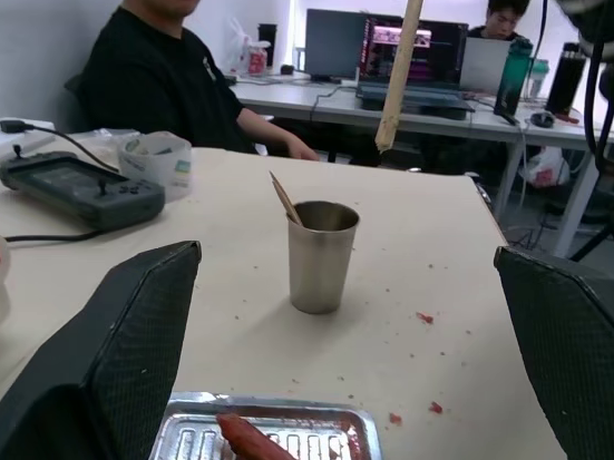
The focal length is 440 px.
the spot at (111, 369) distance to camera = 6cm
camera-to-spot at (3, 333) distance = 33cm
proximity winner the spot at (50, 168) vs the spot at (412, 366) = the spot at (412, 366)
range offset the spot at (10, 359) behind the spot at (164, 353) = 23cm
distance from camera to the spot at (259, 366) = 32cm
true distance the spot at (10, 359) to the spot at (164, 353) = 30cm
